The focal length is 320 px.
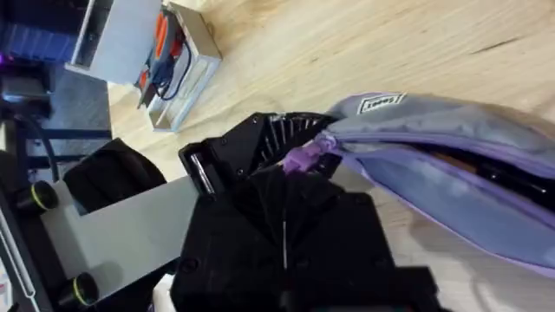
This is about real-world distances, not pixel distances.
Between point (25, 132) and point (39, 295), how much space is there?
223.2 centimetres

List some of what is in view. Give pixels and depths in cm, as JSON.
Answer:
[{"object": "bag", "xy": [451, 195], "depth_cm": 20.8}]

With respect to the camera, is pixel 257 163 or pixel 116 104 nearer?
pixel 257 163

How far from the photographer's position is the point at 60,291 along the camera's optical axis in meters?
0.184

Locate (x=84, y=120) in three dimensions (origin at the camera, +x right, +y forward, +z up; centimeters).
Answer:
(-238.1, 383.7, 37.4)

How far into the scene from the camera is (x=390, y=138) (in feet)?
0.691

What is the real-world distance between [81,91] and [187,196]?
4473mm

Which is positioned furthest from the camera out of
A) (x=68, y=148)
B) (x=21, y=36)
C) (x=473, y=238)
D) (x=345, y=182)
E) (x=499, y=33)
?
(x=68, y=148)

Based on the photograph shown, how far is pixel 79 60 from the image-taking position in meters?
0.519

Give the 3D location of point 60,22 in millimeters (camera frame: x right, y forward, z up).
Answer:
(-1987, 2849, 1168)

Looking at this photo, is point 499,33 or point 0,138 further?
point 0,138

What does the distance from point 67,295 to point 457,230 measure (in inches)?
10.00

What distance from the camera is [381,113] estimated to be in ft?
0.749

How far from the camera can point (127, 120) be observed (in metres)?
0.719

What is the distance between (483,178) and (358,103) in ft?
0.350

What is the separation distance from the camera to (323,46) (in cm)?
35.4

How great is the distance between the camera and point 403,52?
0.963ft

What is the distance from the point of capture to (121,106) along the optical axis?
0.740 metres
